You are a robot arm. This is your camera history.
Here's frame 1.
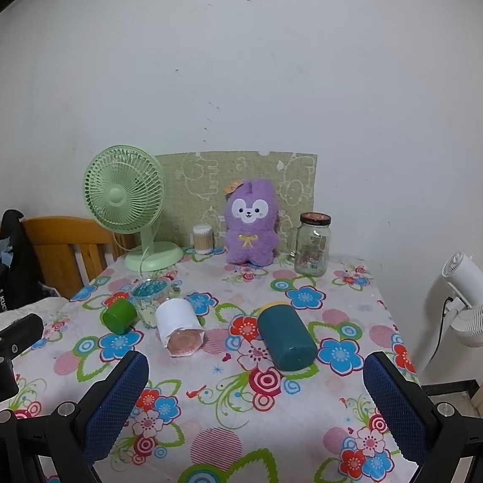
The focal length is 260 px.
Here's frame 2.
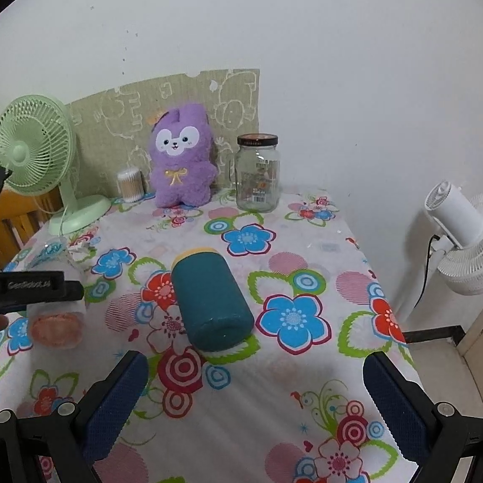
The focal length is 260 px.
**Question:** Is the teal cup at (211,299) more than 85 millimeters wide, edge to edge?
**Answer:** no

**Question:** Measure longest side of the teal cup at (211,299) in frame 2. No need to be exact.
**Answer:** Somewhere around 109 millimeters.

